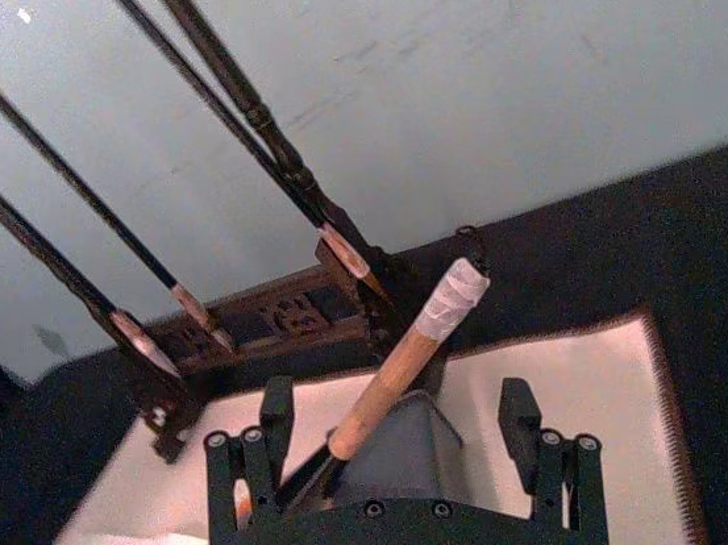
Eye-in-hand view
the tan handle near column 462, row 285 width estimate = 13 mm
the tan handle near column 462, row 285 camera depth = 182 mm
